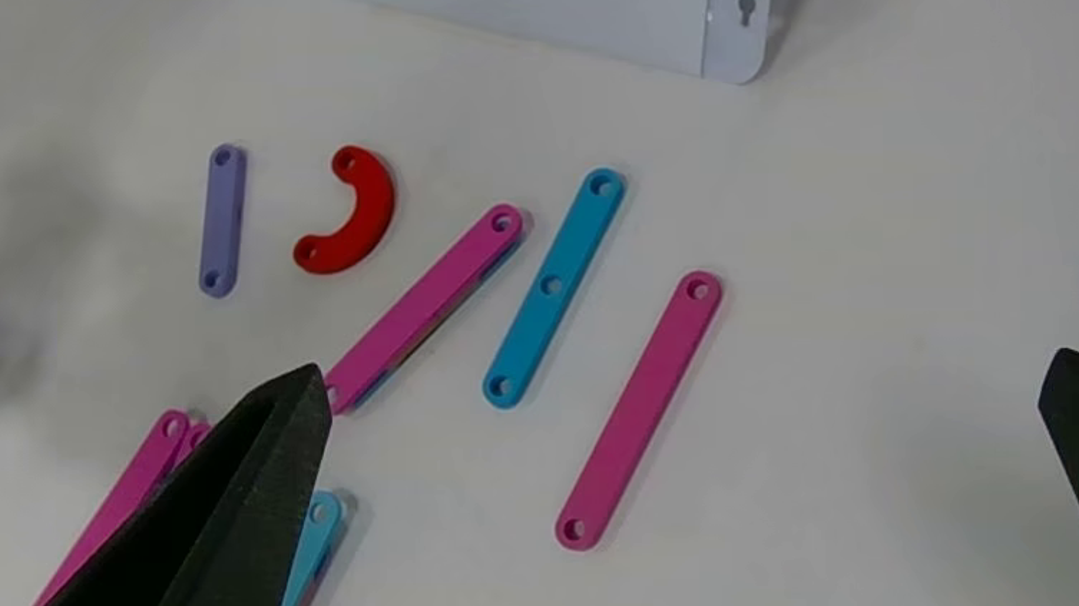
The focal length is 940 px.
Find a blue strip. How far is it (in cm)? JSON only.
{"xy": [603, 186], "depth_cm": 43.0}
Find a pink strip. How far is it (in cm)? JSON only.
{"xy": [687, 318], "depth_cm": 39.4}
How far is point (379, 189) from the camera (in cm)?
46.3
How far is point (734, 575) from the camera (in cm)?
36.6
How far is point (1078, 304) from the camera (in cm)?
35.2
